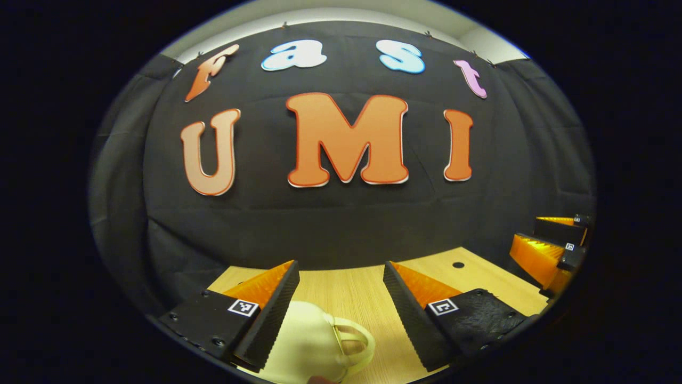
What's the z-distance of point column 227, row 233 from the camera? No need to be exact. Estimated at 20 inches.
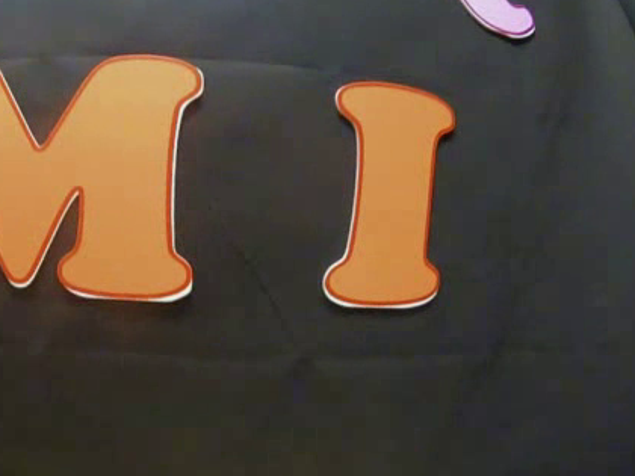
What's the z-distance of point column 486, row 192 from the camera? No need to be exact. Estimated at 24 inches.
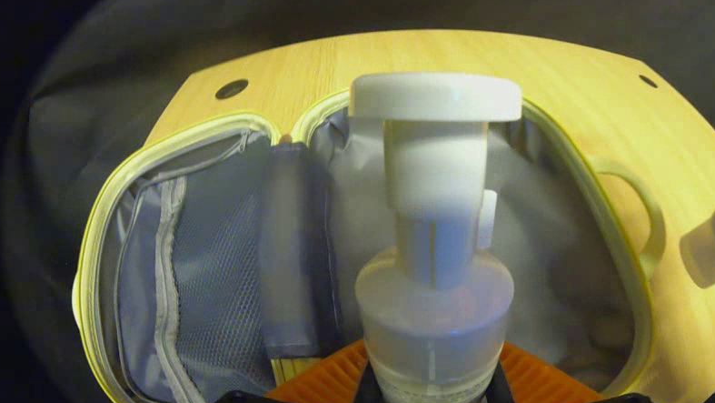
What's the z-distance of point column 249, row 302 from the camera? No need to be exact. Estimated at 7 inches.
